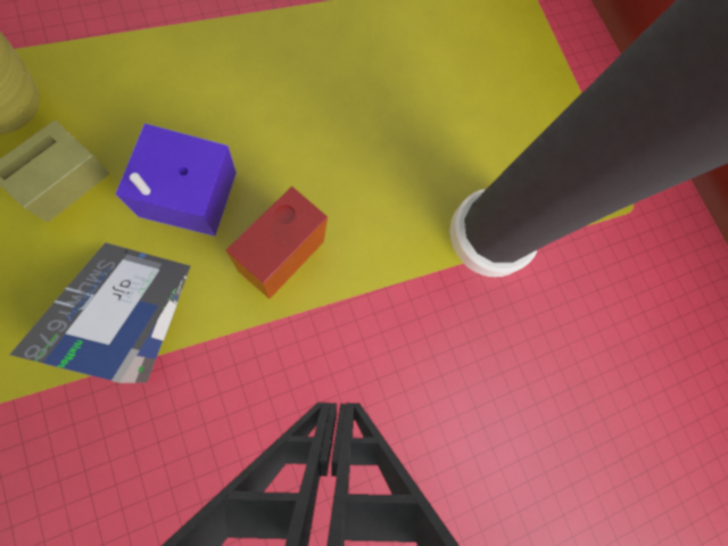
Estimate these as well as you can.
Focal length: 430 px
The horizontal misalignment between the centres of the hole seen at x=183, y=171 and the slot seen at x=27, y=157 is 5.3 inches.
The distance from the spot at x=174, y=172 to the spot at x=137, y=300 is 4.5 inches.
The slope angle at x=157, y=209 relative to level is 89 degrees.
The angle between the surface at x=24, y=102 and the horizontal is 81 degrees.
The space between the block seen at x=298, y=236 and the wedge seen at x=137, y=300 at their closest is 1.7 inches.
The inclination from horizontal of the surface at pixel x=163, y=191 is 0 degrees.
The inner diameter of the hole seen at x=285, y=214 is 0.7 inches.
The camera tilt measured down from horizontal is 74 degrees.
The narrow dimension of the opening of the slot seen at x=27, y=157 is 0.4 inches.
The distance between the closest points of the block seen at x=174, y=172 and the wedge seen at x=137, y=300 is 1.2 inches.
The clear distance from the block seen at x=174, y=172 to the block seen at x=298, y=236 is 1.6 inches.
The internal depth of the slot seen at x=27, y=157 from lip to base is 0.4 inches.
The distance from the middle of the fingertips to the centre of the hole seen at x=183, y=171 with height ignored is 8.5 inches.
